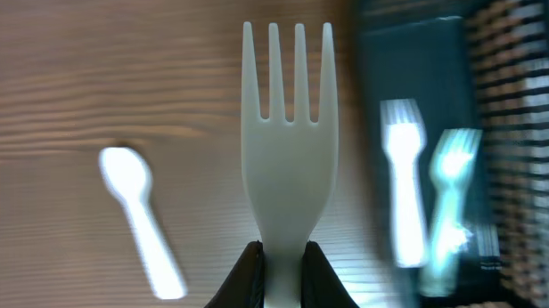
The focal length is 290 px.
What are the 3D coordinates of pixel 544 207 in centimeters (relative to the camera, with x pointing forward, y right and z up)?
(20.4, 19.6, -3.9)

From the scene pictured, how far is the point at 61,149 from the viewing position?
0.961 feet

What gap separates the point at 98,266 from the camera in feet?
0.98

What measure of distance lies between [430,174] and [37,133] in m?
0.39

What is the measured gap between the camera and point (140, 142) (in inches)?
11.31

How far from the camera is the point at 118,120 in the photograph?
287 mm

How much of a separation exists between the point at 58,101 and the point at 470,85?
393mm

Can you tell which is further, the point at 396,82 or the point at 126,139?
the point at 126,139

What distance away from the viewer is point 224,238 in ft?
0.95

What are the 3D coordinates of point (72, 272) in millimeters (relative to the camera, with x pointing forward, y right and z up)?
(301, -210, -124)

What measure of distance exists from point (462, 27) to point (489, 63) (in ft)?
0.15

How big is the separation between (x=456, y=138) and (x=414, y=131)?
0.04 meters

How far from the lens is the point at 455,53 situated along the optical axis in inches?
10.24

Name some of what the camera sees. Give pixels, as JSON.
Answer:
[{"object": "white fork", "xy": [288, 156]}]

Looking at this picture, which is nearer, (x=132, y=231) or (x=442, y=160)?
(x=442, y=160)

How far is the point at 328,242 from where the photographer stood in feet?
0.93

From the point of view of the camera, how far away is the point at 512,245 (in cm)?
24.2
